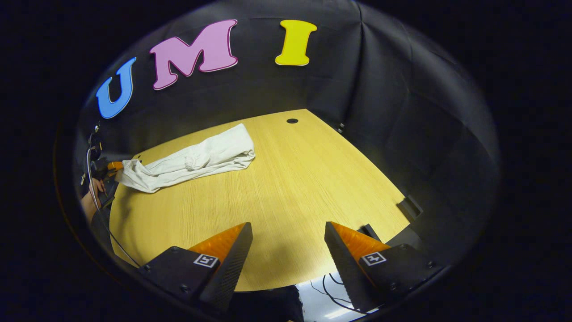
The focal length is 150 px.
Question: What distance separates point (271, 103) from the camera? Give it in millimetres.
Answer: About 646 millimetres from the camera.

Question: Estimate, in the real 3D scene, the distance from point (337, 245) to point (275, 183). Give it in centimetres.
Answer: About 29.3 centimetres, straight-line.

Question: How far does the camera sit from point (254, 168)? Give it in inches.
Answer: Around 16.8 inches.

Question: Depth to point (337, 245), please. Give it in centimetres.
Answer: 9.8 centimetres or so.

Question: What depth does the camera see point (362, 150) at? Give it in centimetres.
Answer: It's about 75.5 centimetres away.

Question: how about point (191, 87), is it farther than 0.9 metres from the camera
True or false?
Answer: false

